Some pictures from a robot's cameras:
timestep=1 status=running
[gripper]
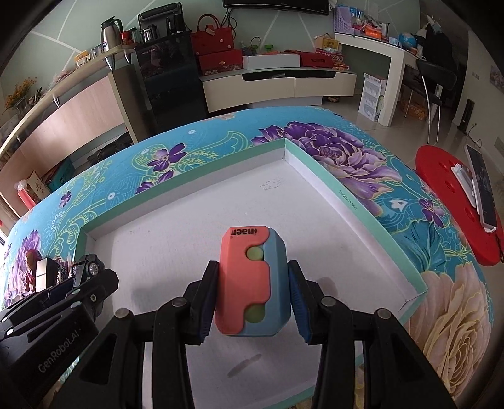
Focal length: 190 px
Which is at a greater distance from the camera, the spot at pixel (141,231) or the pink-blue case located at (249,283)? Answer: the spot at pixel (141,231)
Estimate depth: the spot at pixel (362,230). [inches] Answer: 6.3 inches
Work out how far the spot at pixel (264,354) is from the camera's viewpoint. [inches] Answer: 4.6 inches
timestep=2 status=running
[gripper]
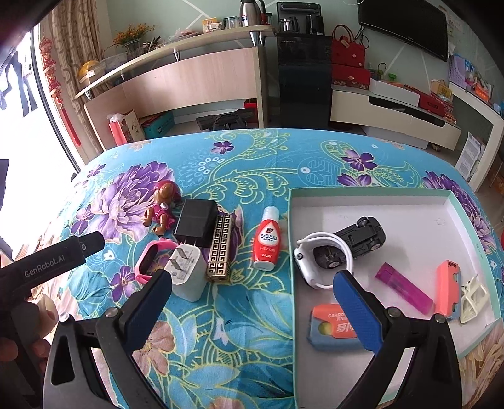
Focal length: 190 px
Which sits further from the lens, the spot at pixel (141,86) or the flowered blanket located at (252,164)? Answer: the spot at pixel (141,86)
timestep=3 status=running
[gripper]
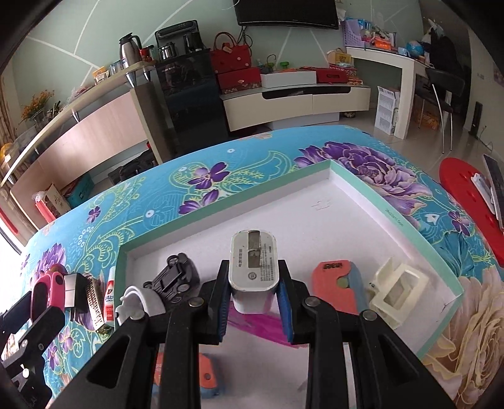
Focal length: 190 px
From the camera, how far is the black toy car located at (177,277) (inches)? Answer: 5.8 inches
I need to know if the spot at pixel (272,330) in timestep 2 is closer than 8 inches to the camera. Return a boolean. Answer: true
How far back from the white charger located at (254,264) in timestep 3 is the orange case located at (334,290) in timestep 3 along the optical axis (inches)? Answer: 1.0 inches
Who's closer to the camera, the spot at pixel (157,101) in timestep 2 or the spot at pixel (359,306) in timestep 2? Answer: the spot at pixel (359,306) in timestep 2
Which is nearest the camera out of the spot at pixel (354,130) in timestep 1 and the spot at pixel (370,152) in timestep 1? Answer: the spot at pixel (370,152) in timestep 1
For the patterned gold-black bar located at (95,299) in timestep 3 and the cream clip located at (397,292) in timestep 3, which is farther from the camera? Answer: the patterned gold-black bar
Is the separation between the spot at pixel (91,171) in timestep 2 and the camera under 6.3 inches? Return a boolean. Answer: false
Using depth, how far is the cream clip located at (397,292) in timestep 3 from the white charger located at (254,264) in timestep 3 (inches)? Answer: 5.4 inches
